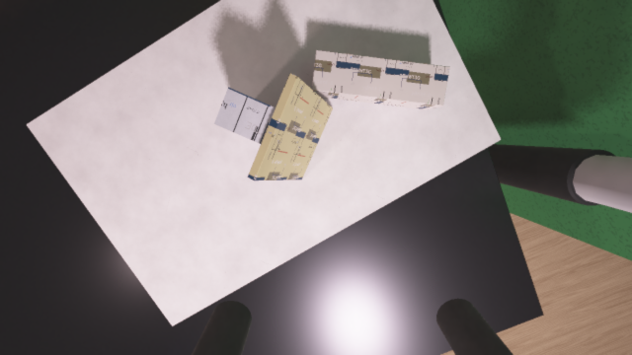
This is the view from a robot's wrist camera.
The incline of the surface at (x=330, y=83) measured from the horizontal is 0 deg.
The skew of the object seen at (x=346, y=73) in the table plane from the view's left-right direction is 7 deg.
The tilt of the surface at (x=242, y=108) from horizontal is 0 deg.
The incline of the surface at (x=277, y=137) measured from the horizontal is 69 deg.
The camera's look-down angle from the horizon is 82 deg.
